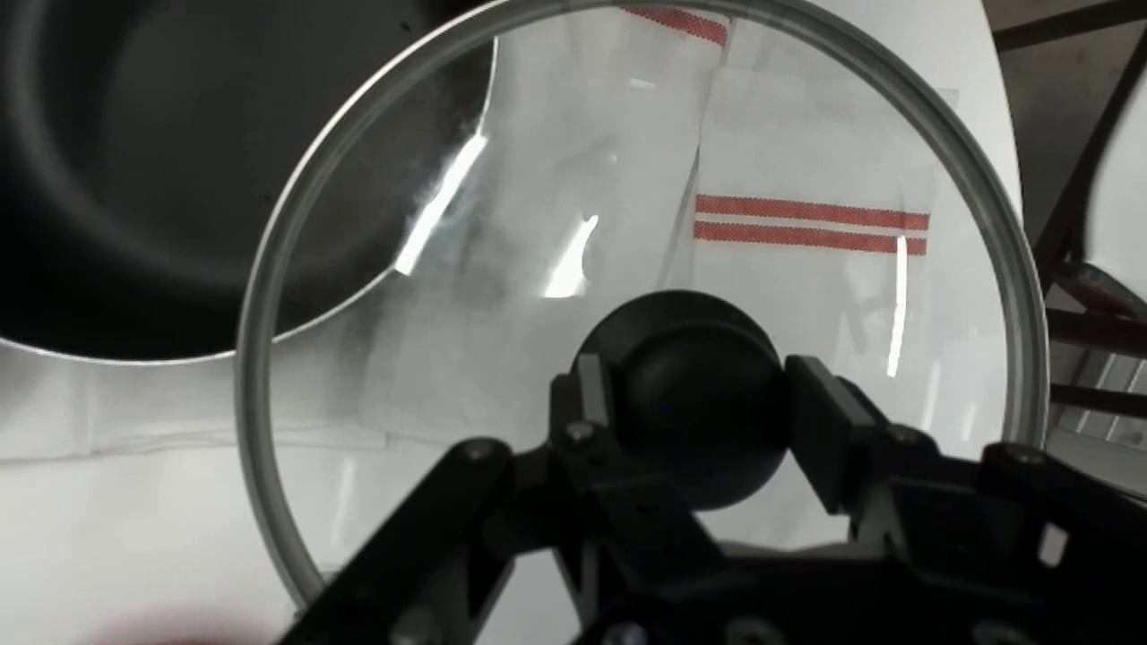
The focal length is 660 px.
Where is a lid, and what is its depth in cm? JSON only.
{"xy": [711, 150], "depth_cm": 36.3}
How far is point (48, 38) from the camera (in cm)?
30.3
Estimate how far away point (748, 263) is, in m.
0.37
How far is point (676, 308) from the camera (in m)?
0.18
